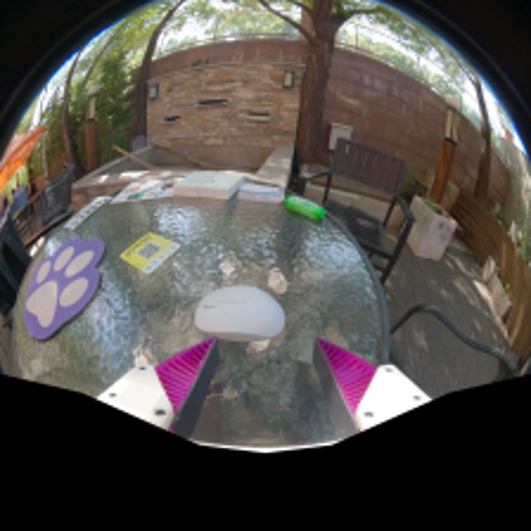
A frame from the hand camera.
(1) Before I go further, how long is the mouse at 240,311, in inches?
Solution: Around 3.7 in, longest side.
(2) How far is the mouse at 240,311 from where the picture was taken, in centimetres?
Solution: Approximately 20.4 cm.
